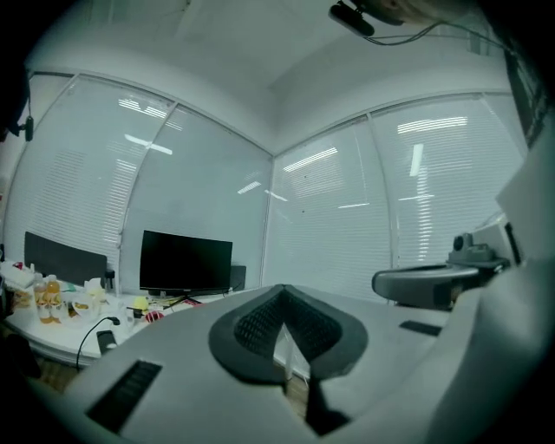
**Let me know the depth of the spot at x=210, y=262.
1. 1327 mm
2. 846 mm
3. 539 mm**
2

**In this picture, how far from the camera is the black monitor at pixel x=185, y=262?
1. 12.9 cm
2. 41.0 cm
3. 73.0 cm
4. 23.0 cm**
3

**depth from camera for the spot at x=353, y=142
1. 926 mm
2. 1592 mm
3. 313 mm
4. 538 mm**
1

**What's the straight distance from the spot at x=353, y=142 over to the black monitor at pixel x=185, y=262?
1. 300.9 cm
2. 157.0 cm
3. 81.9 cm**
2

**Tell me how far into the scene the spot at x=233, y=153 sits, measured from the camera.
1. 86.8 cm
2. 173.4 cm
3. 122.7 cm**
3

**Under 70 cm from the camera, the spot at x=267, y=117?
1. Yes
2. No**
2

